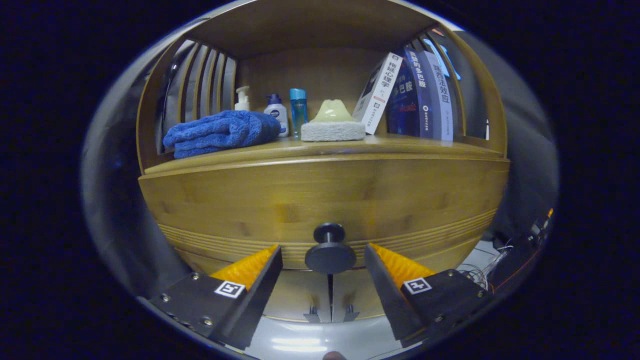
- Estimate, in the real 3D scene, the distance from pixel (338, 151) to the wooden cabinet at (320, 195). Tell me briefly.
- Best guess: 42 millimeters.
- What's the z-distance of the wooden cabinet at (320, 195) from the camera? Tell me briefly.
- 130 millimeters from the camera.
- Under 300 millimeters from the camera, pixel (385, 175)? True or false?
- True.
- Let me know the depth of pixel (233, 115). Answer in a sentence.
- The depth is 166 millimeters.
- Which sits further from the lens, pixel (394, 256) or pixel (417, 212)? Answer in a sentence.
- The more distant is pixel (417, 212).
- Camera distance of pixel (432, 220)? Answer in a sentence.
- The camera is 146 millimeters from pixel (432, 220).
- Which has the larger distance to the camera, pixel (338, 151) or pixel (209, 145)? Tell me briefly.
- Looks like pixel (209, 145).
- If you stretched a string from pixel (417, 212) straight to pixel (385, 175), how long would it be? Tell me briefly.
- Approximately 59 millimeters.
